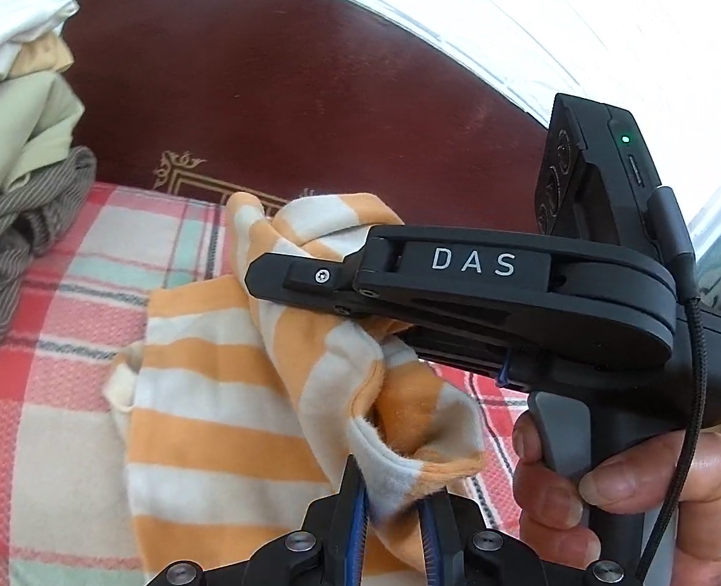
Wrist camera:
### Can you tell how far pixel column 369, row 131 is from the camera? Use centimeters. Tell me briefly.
Its depth is about 38.4 cm.

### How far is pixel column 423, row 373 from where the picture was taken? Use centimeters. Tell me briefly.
12.0 cm from the camera.

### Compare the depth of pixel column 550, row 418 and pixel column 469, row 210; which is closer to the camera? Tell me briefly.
Pretty sure it's pixel column 550, row 418.

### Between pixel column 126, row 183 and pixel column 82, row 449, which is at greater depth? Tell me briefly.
Pixel column 126, row 183 is the more distant one.

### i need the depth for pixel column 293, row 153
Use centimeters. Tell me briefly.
38.0 cm, roughly.

